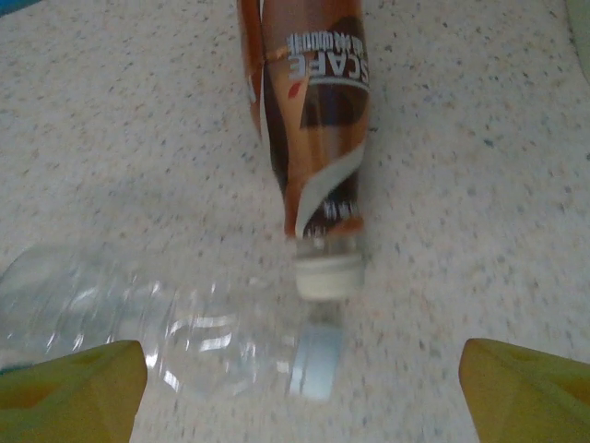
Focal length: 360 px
Input: how far away is the point at (430, 195) from the point at (127, 74)
A: 8 inches
B: 4 inches
C: 3 inches
D: 6 inches
Output: A: 8 inches
Input: how far away is the point at (175, 79) from the point at (109, 137)
A: 4 inches
B: 2 inches
Output: B: 2 inches
Input: how far away is the point at (298, 95) from the point at (518, 171)
A: 4 inches
B: 3 inches
Output: A: 4 inches
Input: How far does the point at (109, 137) lie from the point of view of this shot?
A: 6 inches
B: 9 inches
Output: B: 9 inches
Input: Going by depth from the camera, is the point at (23, 336) the nearer one relative to the point at (175, 79)?
A: No
B: Yes
Output: B: Yes
Input: Please tell me the depth of the point at (430, 195) as seen from the camera.
A: 10 inches
B: 15 inches
C: 5 inches
D: 7 inches
Output: D: 7 inches
Input: From the camera, how far is the point at (298, 95)?
A: 12 inches
B: 6 inches
Output: B: 6 inches
Input: What distance is the point at (127, 74) from the camera at?
A: 6 inches
B: 9 inches
Output: B: 9 inches
